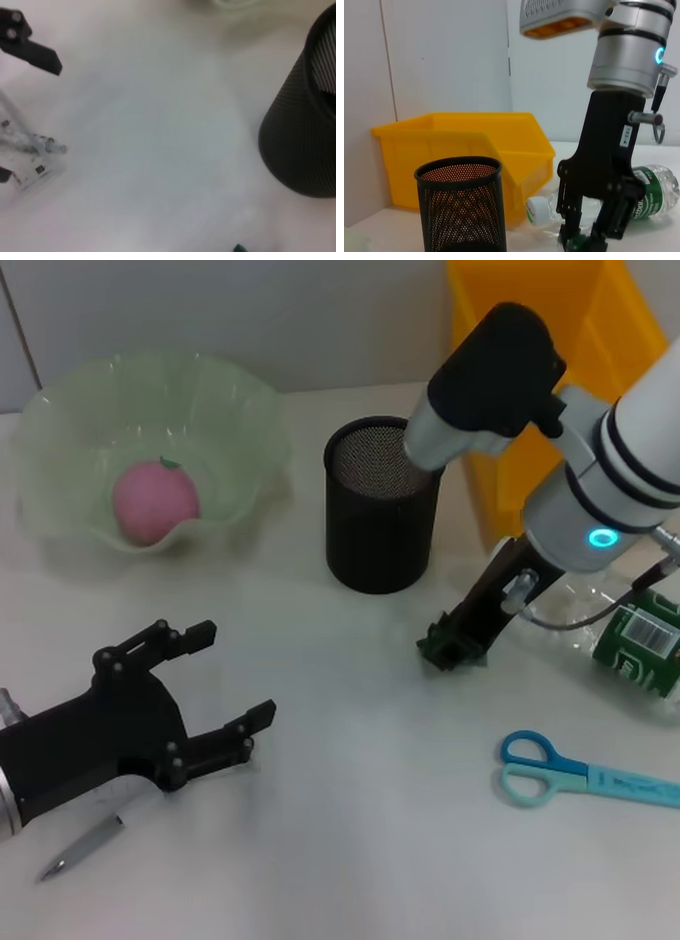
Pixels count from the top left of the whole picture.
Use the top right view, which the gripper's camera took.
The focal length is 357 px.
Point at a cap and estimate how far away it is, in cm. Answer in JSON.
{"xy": [537, 210], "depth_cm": 37.8}
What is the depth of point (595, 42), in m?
0.756
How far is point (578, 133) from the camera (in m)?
0.812
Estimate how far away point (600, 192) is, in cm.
28.1
